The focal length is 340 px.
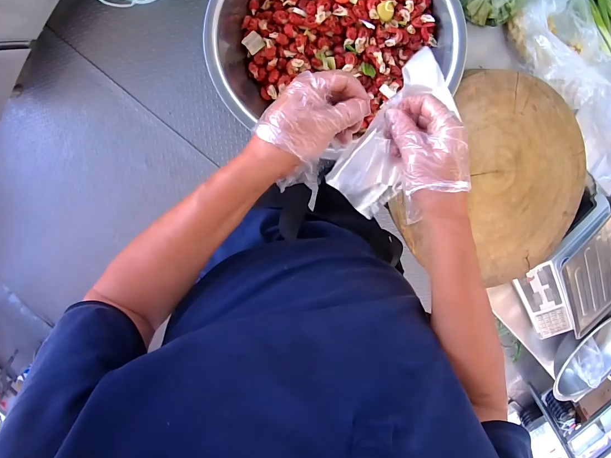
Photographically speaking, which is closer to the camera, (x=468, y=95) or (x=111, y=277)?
(x=111, y=277)

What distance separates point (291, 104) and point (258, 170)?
68mm

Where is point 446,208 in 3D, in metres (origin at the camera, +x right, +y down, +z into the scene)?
(0.130, -0.019, 0.300)

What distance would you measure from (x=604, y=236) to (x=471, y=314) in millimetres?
599

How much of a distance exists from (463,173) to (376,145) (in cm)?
8.9

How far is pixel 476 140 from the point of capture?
0.49 m

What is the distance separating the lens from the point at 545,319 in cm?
71.3

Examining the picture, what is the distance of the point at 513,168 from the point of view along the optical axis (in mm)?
511

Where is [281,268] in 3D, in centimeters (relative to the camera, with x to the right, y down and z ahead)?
(-2.4, 3.9, 33.8)

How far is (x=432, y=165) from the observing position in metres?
0.29

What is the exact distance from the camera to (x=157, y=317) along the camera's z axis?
338 mm

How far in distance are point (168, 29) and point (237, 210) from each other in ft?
3.99

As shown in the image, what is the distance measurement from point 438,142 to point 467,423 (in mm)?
250

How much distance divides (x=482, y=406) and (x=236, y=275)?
11.94 inches

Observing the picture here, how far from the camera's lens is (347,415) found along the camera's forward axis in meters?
0.20

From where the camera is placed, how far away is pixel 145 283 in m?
0.31

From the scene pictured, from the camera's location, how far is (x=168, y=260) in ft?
1.03

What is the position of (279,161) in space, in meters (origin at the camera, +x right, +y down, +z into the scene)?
(-0.024, -0.063, 0.316)

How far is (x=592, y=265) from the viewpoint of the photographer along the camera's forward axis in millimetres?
588

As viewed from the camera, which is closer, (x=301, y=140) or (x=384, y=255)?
(x=301, y=140)

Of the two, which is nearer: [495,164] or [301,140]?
[301,140]
